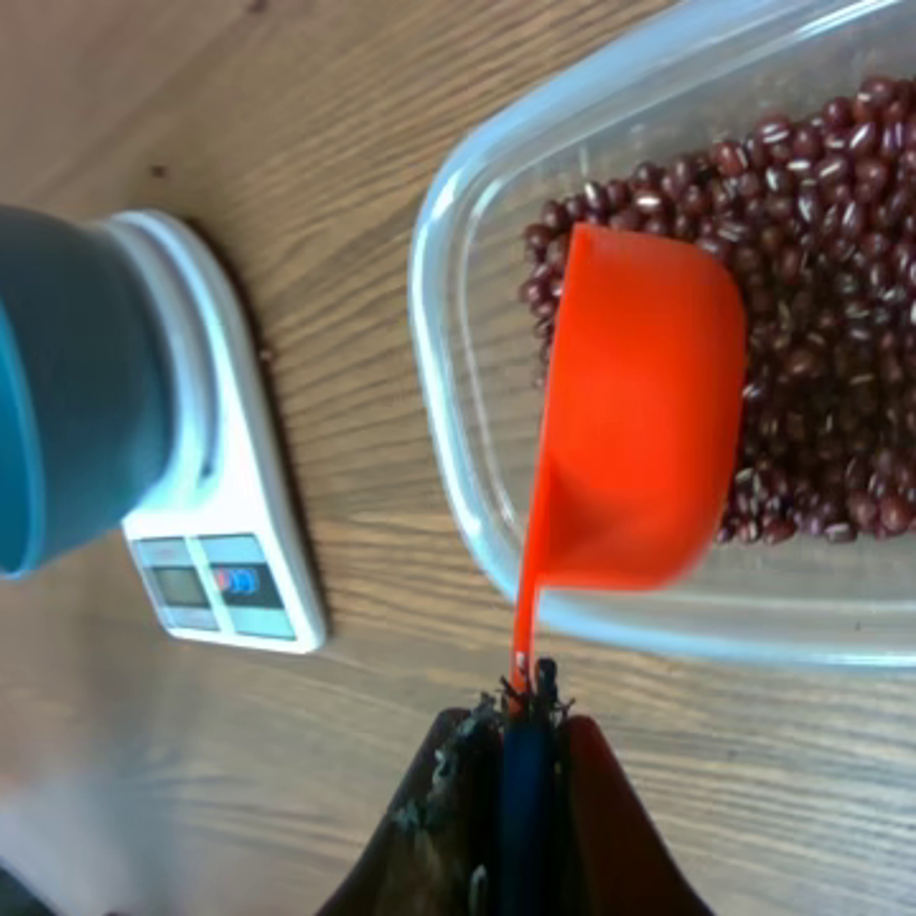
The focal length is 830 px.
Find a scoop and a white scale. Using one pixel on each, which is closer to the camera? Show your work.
Scoop: at (647, 357), depth ≈ 12.7 cm
White scale: at (212, 533), depth ≈ 40.0 cm
Depths: 12.7 < 40.0
Answer: scoop
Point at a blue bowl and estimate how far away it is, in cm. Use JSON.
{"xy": [26, 339], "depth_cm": 29.6}
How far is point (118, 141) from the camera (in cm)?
42.7
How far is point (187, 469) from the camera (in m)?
0.37
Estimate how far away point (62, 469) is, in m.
0.31
